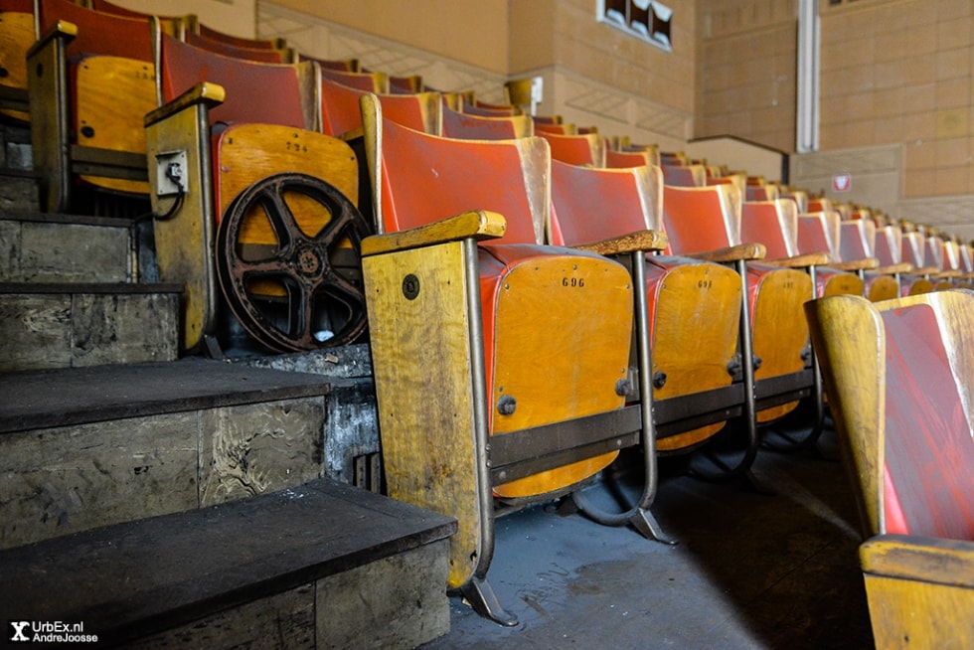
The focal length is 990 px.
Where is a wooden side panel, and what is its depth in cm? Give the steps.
Location: (428, 389)
Edges: (407, 251), (455, 585)
Apparent span = sqrt((455 - 407)^2 + (585 - 251)^2) = 337 px
Physical span ≈ 56.8 cm
Depth = focal length * physical span / apparent span = 990 * 56.8 / 337 = 166.9 cm
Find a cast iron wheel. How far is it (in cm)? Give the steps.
Location: (293, 264)
Edges: (271, 177), (315, 348)
Apparent span = sqrt((315 - 271)^2 + (348 - 177)^2) = 177 px
Physical span ≈ 36.3 cm
Depth = focal length * physical span / apparent span = 990 * 36.3 / 177 = 203.0 cm
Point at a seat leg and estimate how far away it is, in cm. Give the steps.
Location: (647, 426)
Edges: (633, 526), (643, 253)
Apparent span = sqrt((643 - 633)^2 + (526 - 253)^2) = 273 px
Physical span ≈ 54.1 cm
Depth = focal length * physical span / apparent span = 990 * 54.1 / 273 = 196.2 cm
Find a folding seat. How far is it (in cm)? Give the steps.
Location: (485, 338)
Edges: (453, 139), (513, 620)
Apparent span = sqrt((513 - 453)^2 + (620 - 139)^2) = 485 px
Physical span ≈ 83.9 cm
Depth = focal length * physical span / apparent span = 990 * 83.9 / 485 = 171.3 cm
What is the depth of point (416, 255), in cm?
166.4
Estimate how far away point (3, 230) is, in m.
1.94
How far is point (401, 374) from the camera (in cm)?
172.0
